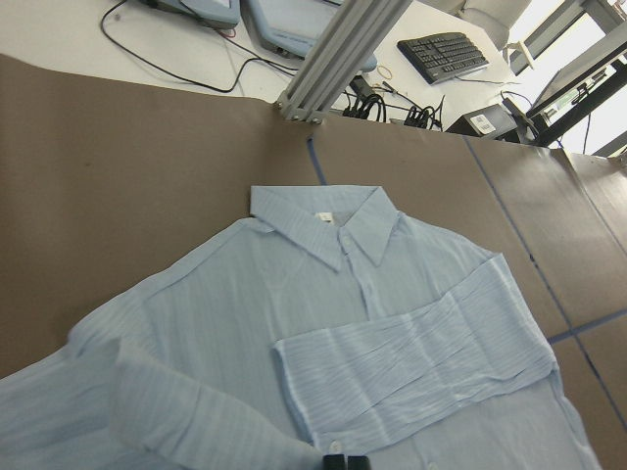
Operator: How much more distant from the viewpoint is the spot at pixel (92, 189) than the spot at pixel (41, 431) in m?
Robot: 0.111
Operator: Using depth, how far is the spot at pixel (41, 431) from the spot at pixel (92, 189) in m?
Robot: 0.207
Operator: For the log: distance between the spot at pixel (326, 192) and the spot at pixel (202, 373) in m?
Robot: 0.288
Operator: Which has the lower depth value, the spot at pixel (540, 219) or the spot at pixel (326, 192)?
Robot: spot at pixel (326, 192)
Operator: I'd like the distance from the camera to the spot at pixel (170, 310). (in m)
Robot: 0.393
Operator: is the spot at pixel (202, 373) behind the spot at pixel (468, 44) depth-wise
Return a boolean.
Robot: False
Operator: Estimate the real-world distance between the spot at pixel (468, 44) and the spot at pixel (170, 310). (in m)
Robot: 1.396
